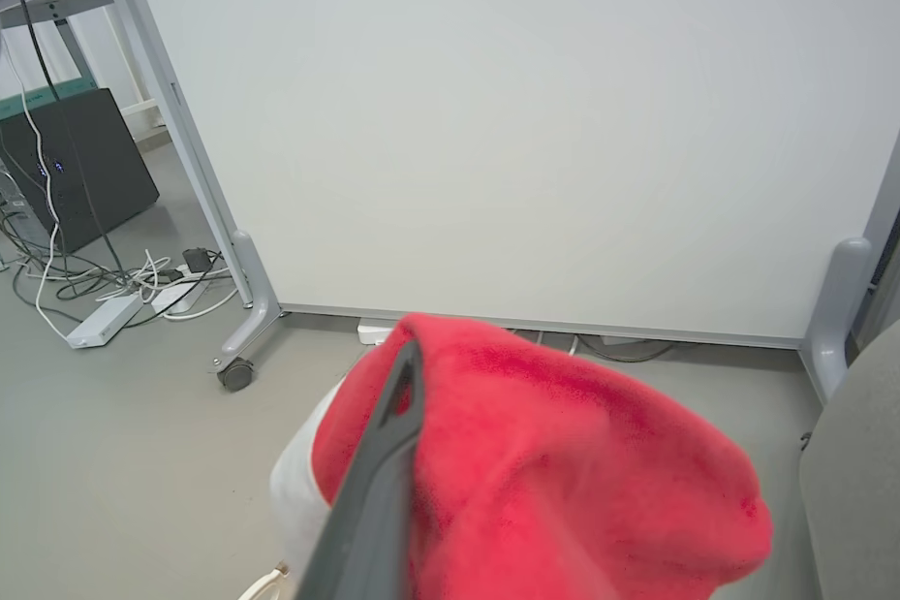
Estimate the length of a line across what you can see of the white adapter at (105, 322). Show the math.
True size: about 20.3 cm
Edges: (76, 348), (136, 295)
Apparent size = sqrt((136 - 76)^2 + (348 - 295)^2) = 80 px
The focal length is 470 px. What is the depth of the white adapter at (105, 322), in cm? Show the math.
Depth = focal length * true size / apparent size = 470 * 20.3 / 80 = 119.3 cm
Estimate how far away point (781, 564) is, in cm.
51.2
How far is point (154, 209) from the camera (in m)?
1.905
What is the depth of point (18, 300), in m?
1.418
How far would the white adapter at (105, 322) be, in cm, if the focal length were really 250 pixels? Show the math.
Depth = focal length * true size / apparent size = 250 * 20.3 / 80 = 63.4 cm
